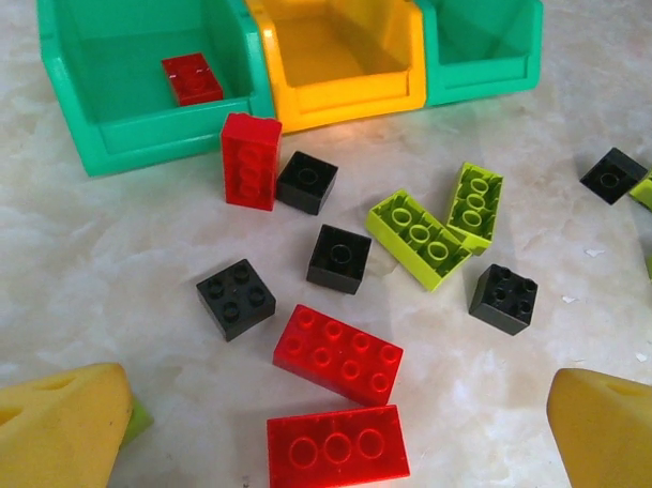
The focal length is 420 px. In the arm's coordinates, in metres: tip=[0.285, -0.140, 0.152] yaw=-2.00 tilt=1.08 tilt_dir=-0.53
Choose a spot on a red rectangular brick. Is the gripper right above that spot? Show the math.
Red rectangular brick: pixel (337, 445)
Where the gripper would land: (290, 459)
Error right in the picture ≈ 0.022 m
Error up in the picture ≈ 0.006 m
Picture right, in the arm's axes = (cos(yaw), sin(yaw)) = (cos(-2.00), sin(-2.00)) = (-0.416, -0.909)
Picture up, in the arm's axes = (-sin(yaw), cos(yaw)) = (0.909, -0.416)
Move = error right · picture right + error up · picture up = 0.022 · (-0.416, -0.909) + 0.006 · (0.909, -0.416) = (-0.004, -0.022) m
Goal = tip + move = (0.285, -0.140) + (-0.004, -0.022) = (0.281, -0.162) m
Length of the move = √((-0.004)² + (-0.022)²) = 0.022 m
Lined up (within 0.02 m)? 0.022 ≥ 0.02, so no
